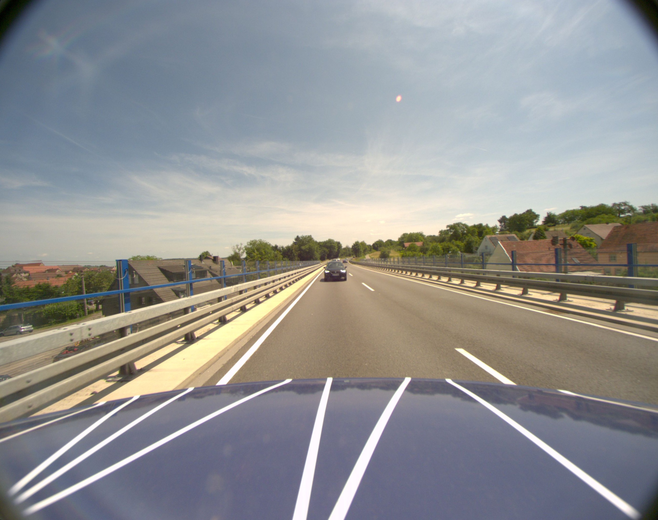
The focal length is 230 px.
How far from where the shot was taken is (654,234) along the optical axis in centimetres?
4118

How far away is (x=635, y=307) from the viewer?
5.03 meters

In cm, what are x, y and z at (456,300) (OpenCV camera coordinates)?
(497, 148, 908)

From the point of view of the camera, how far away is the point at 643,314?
5.46 metres

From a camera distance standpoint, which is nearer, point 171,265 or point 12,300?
point 171,265

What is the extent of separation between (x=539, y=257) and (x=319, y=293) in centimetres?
4733

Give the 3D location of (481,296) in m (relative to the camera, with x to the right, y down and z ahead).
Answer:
(6.17, 1.38, 9.40)

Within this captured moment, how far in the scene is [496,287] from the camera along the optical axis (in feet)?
30.3

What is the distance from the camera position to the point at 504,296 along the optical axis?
8.90 m

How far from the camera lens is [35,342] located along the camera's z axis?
33.3 meters

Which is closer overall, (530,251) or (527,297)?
(527,297)

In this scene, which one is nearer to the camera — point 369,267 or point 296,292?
point 296,292

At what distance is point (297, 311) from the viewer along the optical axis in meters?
7.88

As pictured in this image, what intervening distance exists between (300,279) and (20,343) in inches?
1785

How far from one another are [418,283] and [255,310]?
36.5 feet

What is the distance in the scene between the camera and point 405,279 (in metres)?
18.9

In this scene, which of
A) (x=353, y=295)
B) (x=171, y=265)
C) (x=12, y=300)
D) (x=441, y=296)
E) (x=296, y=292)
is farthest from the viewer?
(x=12, y=300)

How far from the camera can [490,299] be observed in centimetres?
896

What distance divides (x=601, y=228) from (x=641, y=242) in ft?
164

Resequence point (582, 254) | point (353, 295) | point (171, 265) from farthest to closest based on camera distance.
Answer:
point (582, 254), point (171, 265), point (353, 295)

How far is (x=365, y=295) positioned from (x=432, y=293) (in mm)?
3110

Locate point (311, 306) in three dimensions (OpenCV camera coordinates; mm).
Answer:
(-705, 1650, 8709)

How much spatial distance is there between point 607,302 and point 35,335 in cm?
6317
